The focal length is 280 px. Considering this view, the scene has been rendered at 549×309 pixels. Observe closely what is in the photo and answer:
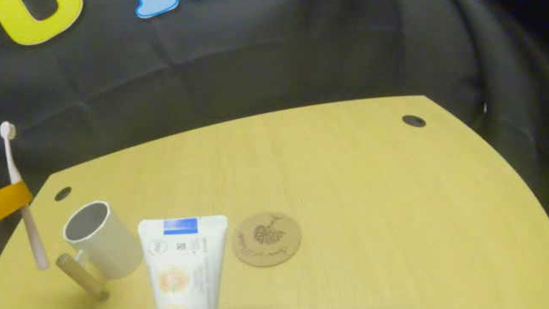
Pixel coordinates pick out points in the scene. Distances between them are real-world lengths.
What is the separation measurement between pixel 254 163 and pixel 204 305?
431 millimetres

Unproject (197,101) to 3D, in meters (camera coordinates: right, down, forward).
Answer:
(-0.196, -0.169, 0.720)

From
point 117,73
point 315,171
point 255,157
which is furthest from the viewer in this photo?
point 117,73

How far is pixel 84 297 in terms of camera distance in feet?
0.86

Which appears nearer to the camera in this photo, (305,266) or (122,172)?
(305,266)

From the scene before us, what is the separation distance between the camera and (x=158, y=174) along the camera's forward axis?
1.738 feet

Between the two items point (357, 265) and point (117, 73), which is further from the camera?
point (117, 73)

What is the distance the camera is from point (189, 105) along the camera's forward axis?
2.375 ft

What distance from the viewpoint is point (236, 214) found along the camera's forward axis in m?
0.40

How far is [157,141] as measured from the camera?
0.68 m

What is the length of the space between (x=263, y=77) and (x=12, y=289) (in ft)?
2.60

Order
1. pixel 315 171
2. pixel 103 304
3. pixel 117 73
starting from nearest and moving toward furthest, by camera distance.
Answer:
pixel 103 304 < pixel 315 171 < pixel 117 73

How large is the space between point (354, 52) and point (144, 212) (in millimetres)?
690

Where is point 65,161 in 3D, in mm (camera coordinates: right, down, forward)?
(-668, -14, 715)

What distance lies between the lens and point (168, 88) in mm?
688

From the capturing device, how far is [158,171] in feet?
1.78

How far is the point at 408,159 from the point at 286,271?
327mm

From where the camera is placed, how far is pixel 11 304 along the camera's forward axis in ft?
0.76

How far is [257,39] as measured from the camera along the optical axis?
25.78 inches

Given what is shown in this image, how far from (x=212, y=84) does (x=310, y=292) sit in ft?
2.00

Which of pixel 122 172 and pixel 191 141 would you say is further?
pixel 191 141

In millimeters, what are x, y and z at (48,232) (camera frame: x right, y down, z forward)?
(-456, 159, 396)

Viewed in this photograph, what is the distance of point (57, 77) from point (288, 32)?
64.8 cm
